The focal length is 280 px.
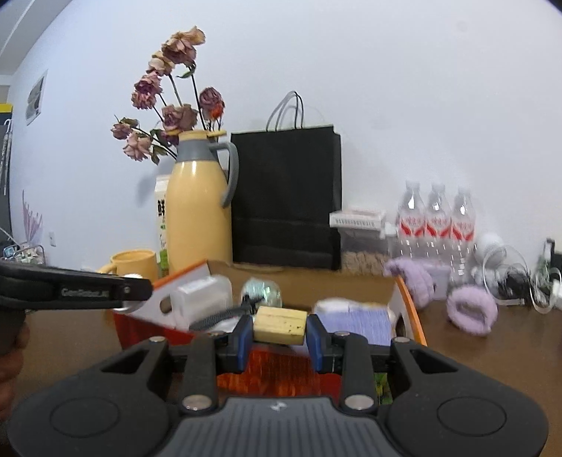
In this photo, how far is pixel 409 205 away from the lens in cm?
57.1

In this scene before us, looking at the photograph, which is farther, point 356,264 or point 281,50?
point 281,50

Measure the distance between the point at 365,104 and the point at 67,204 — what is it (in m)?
1.393

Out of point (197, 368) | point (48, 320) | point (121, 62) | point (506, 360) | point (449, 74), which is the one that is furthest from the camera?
point (121, 62)

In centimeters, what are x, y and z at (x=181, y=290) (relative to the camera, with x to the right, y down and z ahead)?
(-13.3, 8.0, 34.4)

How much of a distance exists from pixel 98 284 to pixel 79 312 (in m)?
0.375

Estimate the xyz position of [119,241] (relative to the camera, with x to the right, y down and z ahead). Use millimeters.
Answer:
(-647, 40, 969)

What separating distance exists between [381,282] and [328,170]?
0.818 feet

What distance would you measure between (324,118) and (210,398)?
0.672 metres

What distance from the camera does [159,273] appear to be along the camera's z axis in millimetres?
604

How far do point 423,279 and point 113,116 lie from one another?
3.837 ft

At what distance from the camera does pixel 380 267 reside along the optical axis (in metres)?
0.510

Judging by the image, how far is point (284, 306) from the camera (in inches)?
17.57

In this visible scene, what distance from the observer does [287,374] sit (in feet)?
0.676

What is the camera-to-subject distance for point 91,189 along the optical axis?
99.7 centimetres

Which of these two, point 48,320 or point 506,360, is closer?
point 506,360

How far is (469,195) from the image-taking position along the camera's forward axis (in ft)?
1.675

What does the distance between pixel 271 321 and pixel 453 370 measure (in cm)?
9.4

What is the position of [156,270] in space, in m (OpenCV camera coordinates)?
(-0.244, 0.079, 0.497)

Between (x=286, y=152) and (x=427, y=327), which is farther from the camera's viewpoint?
(x=286, y=152)

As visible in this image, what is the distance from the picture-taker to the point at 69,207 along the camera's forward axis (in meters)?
1.092

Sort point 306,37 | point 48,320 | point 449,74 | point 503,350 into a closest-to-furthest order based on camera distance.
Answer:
point 503,350, point 48,320, point 449,74, point 306,37

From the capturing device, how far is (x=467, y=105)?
502mm
